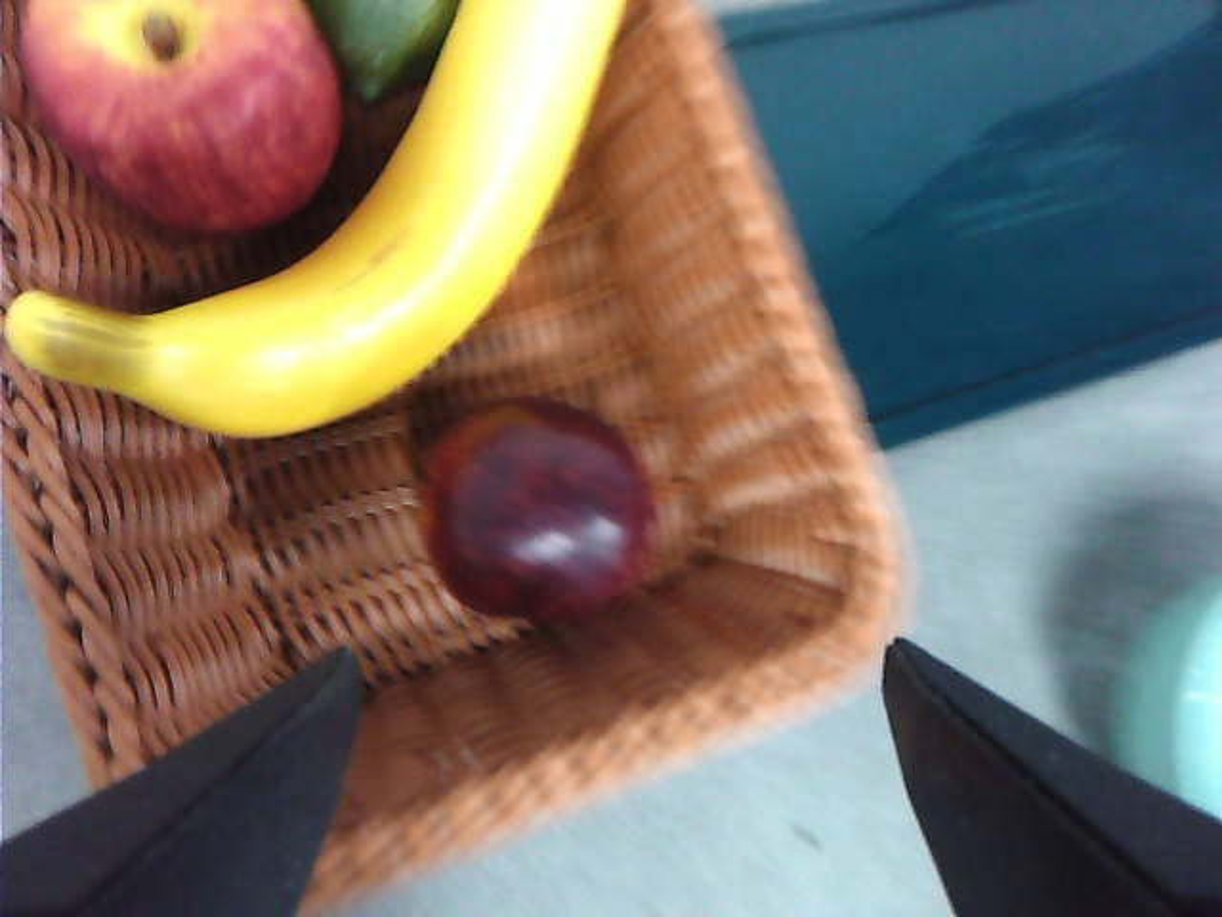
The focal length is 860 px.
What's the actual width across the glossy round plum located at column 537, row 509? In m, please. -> Roughly 0.057 meters.
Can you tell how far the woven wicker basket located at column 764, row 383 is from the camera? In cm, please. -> Roughly 24.2 centimeters.
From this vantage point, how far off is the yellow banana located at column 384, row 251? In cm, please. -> Roughly 22.3 centimeters.
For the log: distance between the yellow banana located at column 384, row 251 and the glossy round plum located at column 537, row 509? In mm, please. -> Roughly 80 millimeters.
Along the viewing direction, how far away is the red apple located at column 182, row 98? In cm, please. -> Roughly 19.6 centimeters.
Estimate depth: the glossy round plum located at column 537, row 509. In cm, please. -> Roughly 19.9 centimeters.
